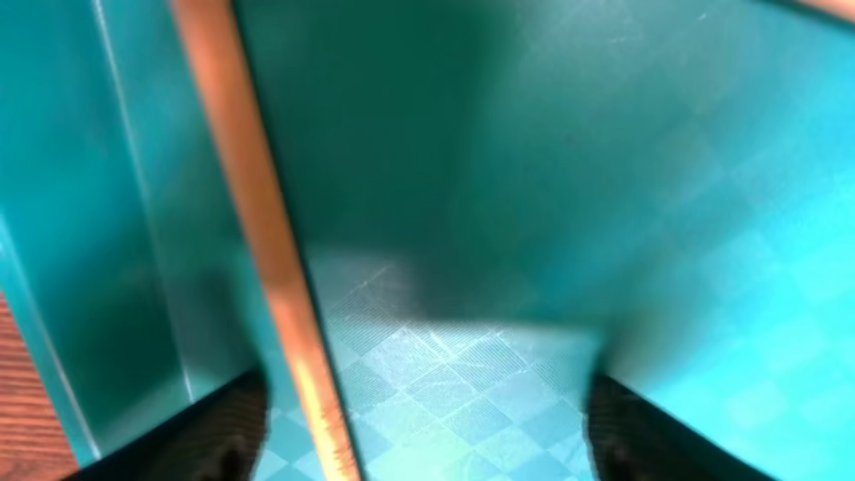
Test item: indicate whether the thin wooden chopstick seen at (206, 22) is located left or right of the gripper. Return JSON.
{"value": "left"}
